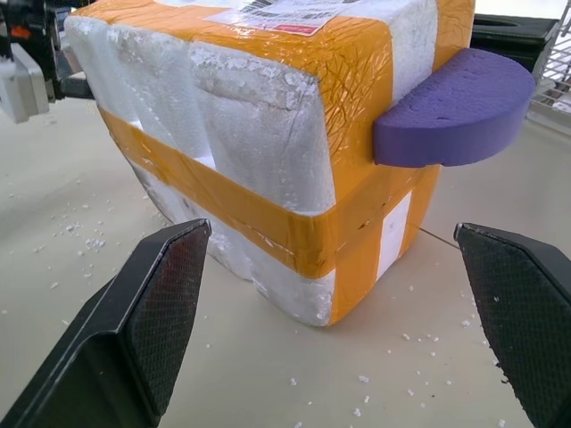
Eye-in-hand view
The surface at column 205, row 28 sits 142 mm from the camera.
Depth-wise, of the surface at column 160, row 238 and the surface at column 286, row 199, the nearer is the surface at column 160, row 238.
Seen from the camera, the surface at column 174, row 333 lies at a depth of 76 mm.
